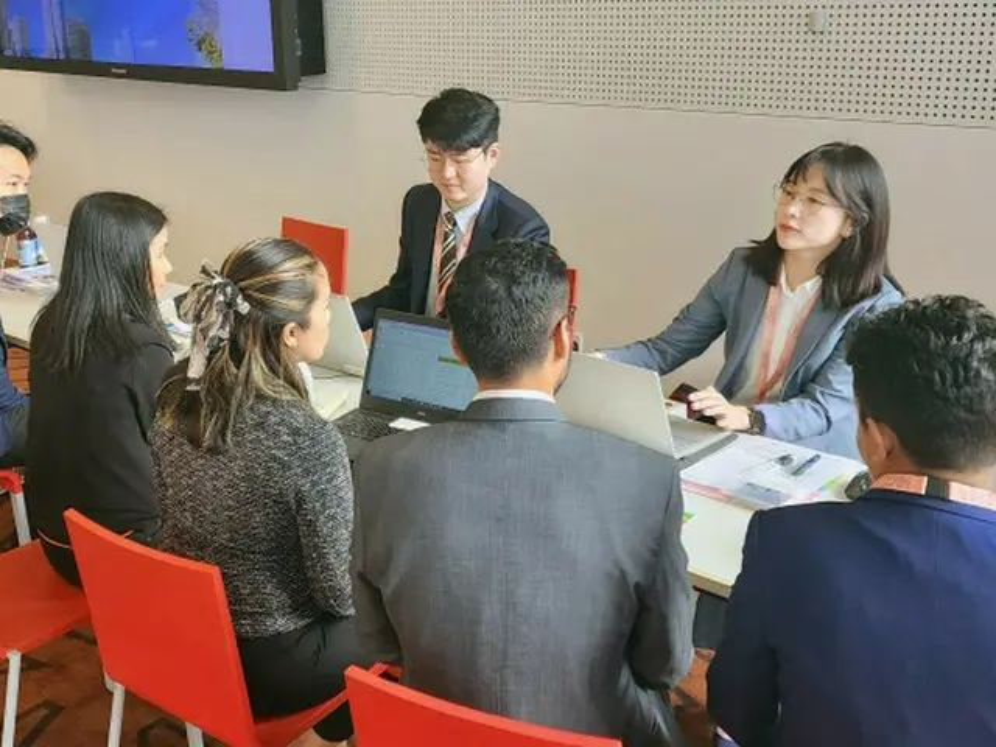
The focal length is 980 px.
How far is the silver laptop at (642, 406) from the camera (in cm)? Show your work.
Endpoints: (565, 376), (730, 436)
Physical span ~ 34.0 cm
Apparent span = sqrt((730 - 565)**2 + (436 - 376)**2) = 176 px
Distance from the camera = focal length * physical span / apparent span = 980 * 34.0 / 176 = 189.3 cm
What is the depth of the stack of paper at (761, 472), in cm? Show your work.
Endpoints: (697, 460), (845, 498)
Physical span ~ 30.7 cm
Apparent span = sqrt((845 - 697)**2 + (498 - 460)**2) = 153 px
Distance from the camera = focal length * physical span / apparent span = 980 * 30.7 / 153 = 196.6 cm
